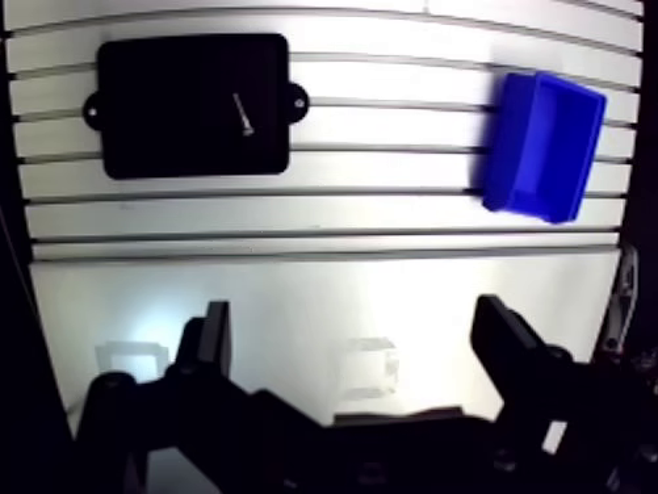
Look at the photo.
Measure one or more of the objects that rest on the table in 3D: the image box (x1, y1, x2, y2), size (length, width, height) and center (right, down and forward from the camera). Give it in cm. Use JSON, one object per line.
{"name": "blue plastic bin", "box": [482, 74, 605, 223], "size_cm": [16.9, 11.4, 7.4], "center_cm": [25.1, -11.8, 54.3]}

